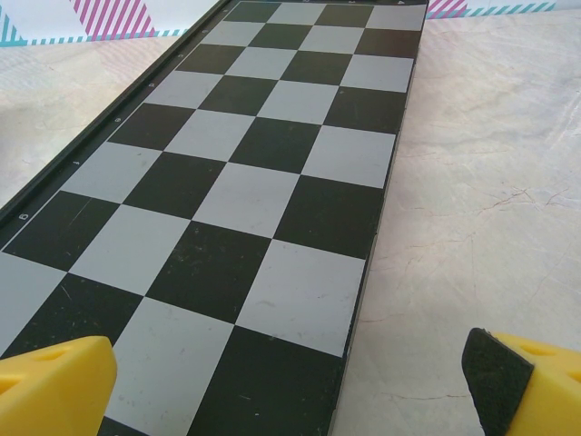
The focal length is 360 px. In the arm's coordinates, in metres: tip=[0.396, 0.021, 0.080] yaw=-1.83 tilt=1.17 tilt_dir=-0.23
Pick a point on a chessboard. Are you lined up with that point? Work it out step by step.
Chessboard: pixel (264, 182)
Spot straight below the gripper: (299, 385)
Gap right in the image ≈ -0.014 m
Gap up in the image ≈ 0.093 m
Image right, in the arm's axes = (cos(yaw), sin(yaw)) = (cos(-1.83), sin(-1.83)) = (-0.256, -0.967)
Image up, in the arm's axes = (-sin(yaw), cos(yaw)) = (0.967, -0.256)
Move = gap right × image right + gap up × image up = -0.014 × (-0.256, -0.967) + 0.093 × (0.967, -0.256) = (0.094, -0.010) m
Target = tip + move = (0.396, 0.021) + (0.094, -0.010) = (0.490, 0.011) m
Length of the move = √(0.094² + (-0.010)²) = 0.095 m
Lined up (within 0.02 m)? 0.095 ≥ 0.02, so no
